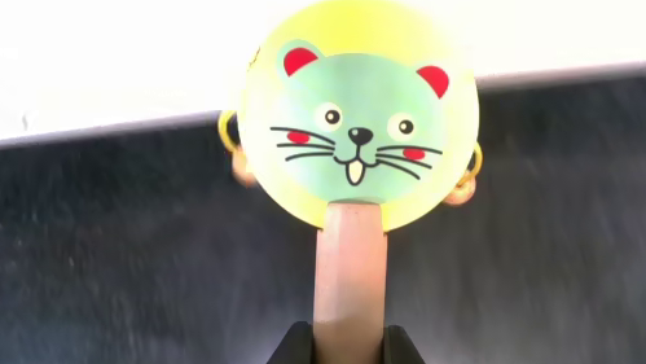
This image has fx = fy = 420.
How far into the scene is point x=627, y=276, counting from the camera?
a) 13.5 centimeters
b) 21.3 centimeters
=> b
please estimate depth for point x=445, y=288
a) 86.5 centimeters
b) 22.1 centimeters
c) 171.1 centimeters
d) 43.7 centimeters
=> b
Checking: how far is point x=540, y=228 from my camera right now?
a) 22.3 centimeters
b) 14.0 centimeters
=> a
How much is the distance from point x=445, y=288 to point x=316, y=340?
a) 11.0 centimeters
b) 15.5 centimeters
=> b
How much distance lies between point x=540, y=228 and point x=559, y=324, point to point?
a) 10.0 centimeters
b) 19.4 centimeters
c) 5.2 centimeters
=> c
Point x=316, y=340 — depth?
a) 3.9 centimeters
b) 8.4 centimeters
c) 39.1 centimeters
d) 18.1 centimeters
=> b
